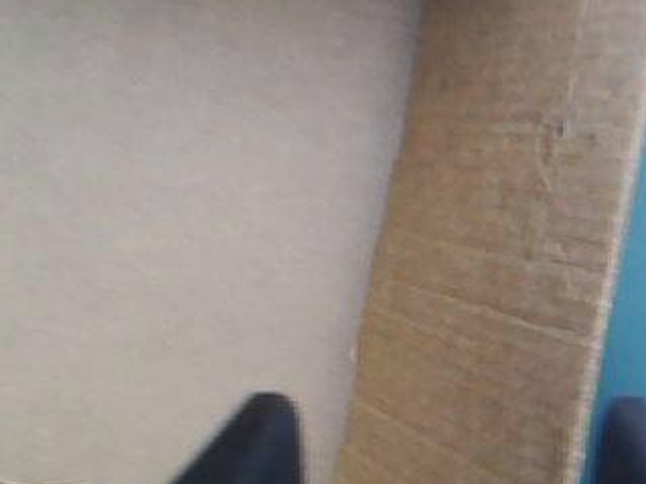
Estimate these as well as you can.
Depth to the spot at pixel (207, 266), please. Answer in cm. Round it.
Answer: 30
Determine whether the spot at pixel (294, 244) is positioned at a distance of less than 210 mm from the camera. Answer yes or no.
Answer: no
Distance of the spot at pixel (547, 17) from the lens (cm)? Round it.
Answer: 21
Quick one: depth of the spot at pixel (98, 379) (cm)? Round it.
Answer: 32
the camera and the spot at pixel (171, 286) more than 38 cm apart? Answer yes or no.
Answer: no
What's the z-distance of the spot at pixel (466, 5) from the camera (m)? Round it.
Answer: 0.25
